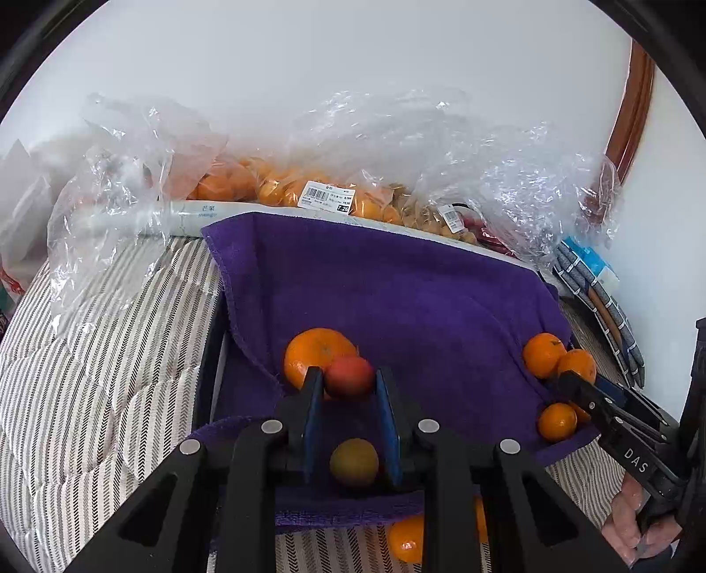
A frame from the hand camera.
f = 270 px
Work out how far the small red fruit at <349, 376> is from point <233, 367>. Report lengths in millimeters. Return JSON.
=> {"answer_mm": 67}
How far does the purple towel at <397, 287> lie from the point of view of this shot? Report lengths in millimeters. Return JSON.
=> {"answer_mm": 232}
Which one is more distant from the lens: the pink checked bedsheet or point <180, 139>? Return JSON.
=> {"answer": null}
Please estimate how far point <396, 516> lies from point <501, 271>. Report lengths in millimeters. Return JSON.
=> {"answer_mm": 269}
Point to a large orange. Return JSON.
=> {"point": [308, 350]}
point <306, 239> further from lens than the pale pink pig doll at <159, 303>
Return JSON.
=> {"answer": null}
